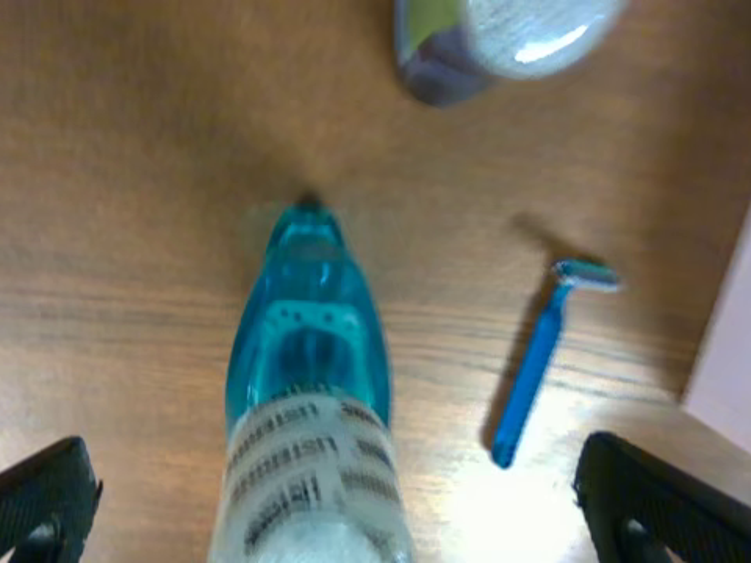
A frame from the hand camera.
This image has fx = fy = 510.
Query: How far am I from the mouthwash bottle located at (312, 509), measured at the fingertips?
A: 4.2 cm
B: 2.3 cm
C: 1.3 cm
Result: B
